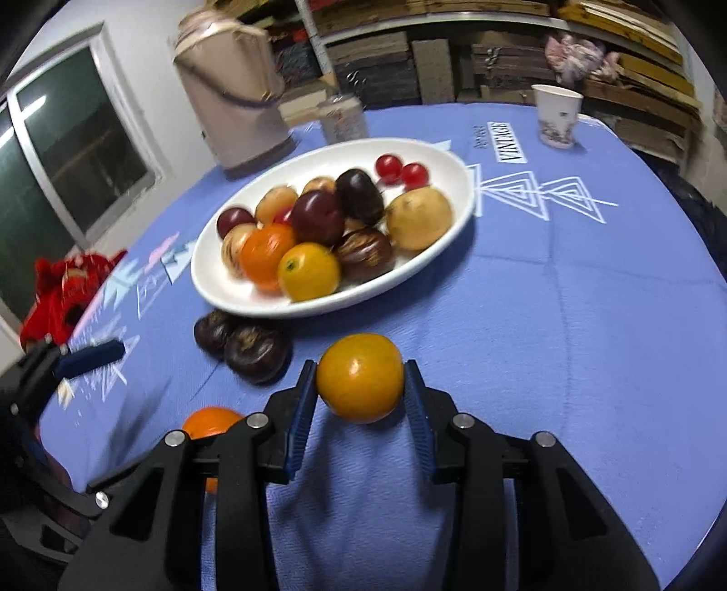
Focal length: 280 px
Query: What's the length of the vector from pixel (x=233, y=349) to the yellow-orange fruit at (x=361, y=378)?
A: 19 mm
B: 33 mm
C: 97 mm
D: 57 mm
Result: C
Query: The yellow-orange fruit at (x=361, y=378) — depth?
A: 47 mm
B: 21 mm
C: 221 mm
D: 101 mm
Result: D
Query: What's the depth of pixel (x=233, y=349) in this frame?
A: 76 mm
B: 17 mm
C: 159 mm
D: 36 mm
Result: C
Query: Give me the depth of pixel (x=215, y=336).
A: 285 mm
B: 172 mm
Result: B
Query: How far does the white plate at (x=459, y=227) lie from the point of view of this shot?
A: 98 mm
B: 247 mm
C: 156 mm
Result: C
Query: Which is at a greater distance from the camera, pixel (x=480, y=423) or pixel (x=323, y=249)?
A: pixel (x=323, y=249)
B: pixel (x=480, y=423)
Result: A
